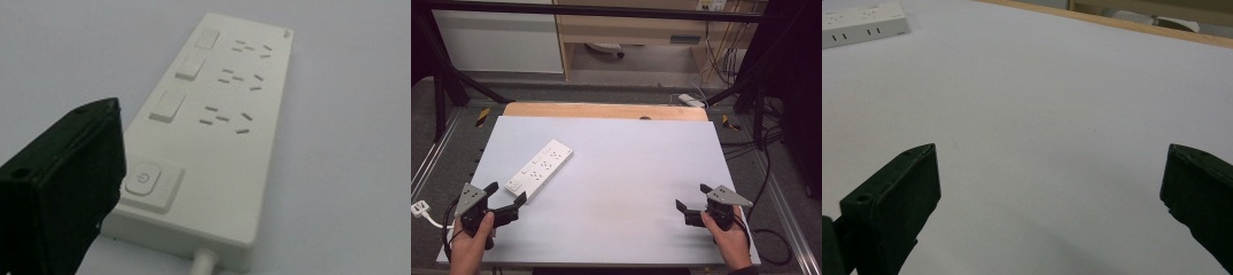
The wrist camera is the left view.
What's the range from the camera to the power strip at (215, 119)?
=> 22.1 cm
The power strip at (215, 119) — how wide is it in reality?
=> 8.4 cm
